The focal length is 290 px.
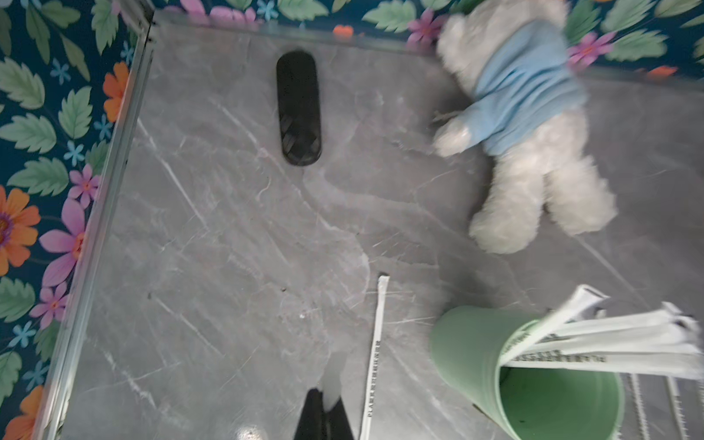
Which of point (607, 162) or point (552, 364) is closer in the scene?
point (552, 364)

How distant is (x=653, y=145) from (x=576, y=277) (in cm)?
23.7

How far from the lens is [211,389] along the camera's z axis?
0.36 m

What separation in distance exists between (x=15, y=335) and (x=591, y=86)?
0.91m

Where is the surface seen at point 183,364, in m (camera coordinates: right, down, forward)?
(-0.229, 0.184, 0.367)

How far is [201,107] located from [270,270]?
26.6 cm

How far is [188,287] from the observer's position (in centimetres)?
38.9

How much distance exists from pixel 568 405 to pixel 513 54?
358 millimetres

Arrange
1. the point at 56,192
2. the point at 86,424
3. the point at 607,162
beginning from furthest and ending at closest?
the point at 607,162, the point at 56,192, the point at 86,424

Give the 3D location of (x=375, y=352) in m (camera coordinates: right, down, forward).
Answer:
(0.030, 0.170, 0.391)

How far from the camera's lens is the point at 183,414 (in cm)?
35.4

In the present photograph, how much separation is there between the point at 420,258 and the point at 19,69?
559 millimetres

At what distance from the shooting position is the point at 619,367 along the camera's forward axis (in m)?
0.25

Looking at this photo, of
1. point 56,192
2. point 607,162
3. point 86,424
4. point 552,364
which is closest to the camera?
point 552,364

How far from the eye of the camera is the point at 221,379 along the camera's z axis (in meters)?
0.37

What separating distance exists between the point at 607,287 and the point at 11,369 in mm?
823

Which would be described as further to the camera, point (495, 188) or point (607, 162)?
point (607, 162)

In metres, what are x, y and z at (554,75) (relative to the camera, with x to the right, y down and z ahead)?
(0.231, -0.155, 0.368)

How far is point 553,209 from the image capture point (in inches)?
16.72

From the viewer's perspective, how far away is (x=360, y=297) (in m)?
0.41

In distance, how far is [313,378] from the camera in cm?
37.7

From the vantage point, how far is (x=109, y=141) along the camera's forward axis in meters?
0.46

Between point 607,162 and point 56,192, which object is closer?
point 56,192
